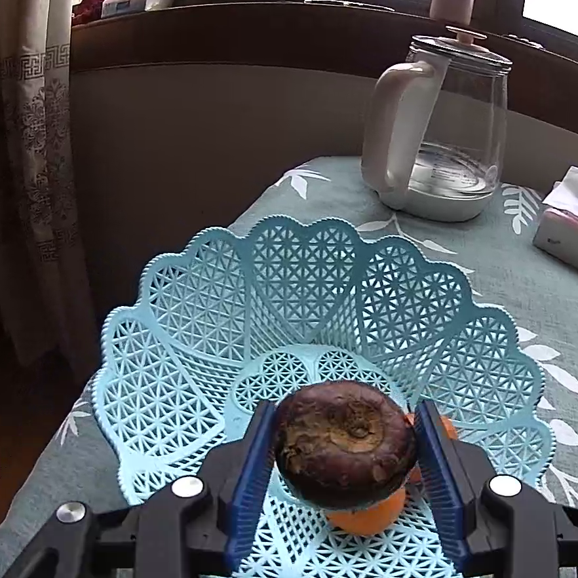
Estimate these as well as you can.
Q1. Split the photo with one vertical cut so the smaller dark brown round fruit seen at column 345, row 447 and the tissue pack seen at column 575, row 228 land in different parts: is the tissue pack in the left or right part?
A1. right

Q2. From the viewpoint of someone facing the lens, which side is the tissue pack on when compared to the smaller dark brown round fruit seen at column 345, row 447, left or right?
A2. left

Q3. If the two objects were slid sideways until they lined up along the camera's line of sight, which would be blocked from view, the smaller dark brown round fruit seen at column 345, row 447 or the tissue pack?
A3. the tissue pack

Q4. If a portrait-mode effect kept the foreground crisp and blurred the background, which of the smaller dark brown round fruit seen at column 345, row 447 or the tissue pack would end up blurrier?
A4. the tissue pack

